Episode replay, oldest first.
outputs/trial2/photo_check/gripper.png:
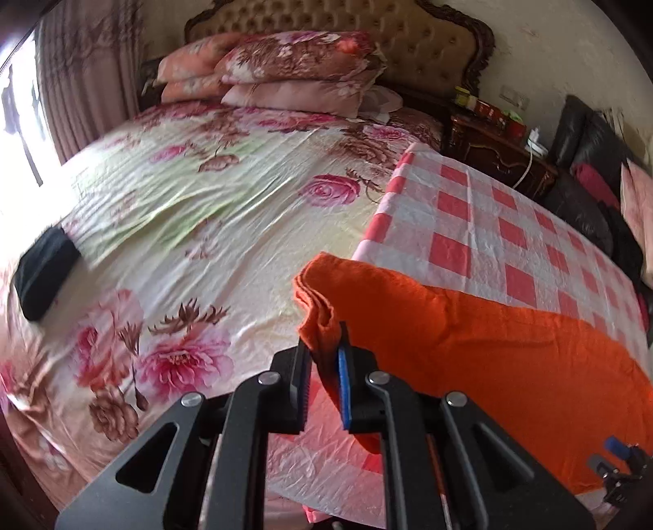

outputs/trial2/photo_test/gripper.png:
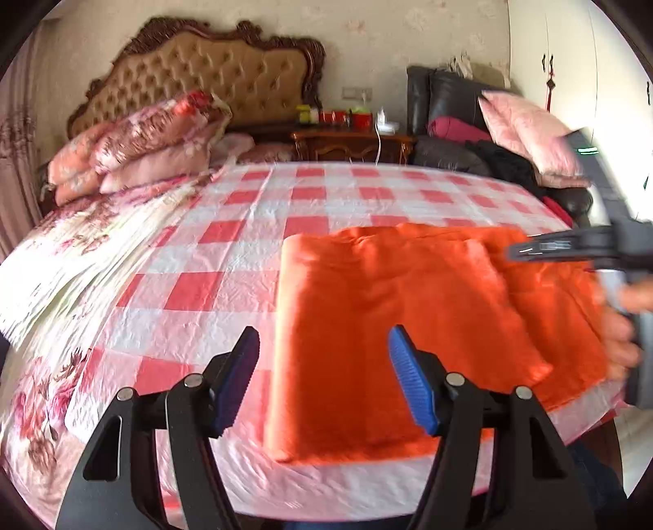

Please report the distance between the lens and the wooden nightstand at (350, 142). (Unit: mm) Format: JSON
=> {"answer_mm": 1036}
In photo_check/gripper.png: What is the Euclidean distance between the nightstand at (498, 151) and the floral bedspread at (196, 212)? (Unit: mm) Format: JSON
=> {"answer_mm": 1116}
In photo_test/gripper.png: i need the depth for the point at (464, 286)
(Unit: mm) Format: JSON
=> {"answer_mm": 217}
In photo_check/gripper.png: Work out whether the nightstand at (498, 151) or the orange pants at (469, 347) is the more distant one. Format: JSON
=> {"answer": "nightstand"}
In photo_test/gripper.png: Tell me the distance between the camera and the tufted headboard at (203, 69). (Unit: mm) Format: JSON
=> {"answer_mm": 993}
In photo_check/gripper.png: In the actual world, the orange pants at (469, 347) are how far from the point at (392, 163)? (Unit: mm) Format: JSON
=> {"answer_mm": 586}
